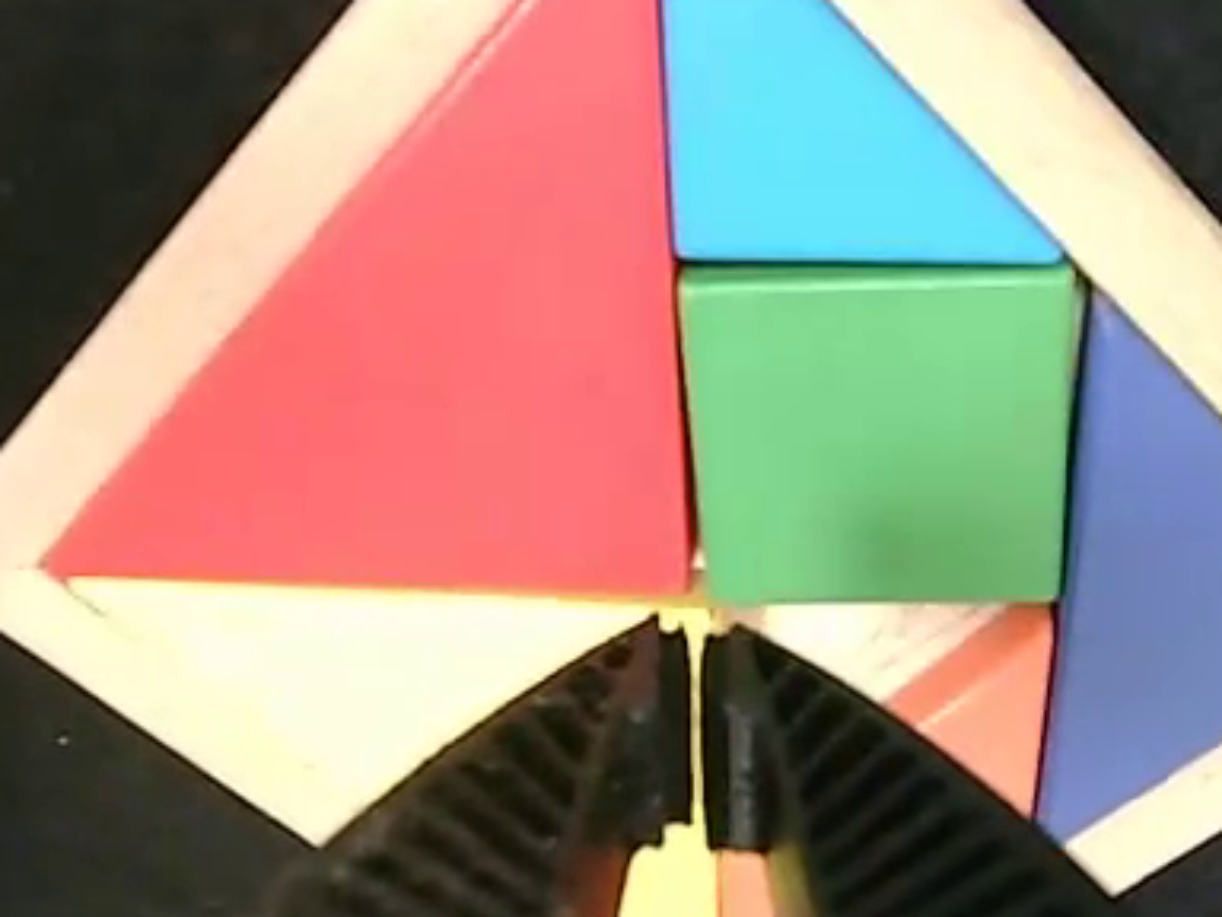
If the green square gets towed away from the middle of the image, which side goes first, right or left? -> right
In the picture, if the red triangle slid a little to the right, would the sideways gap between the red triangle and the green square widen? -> no
